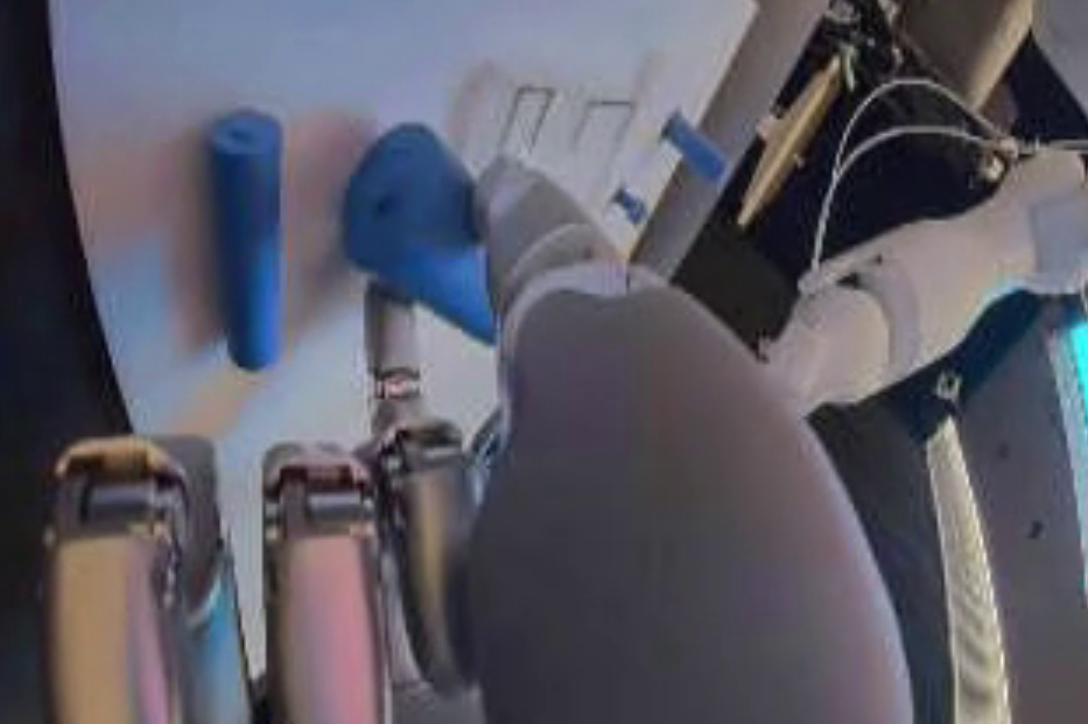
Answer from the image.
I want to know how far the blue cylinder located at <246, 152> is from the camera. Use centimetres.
7.4 centimetres
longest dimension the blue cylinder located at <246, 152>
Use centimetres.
4.9 centimetres
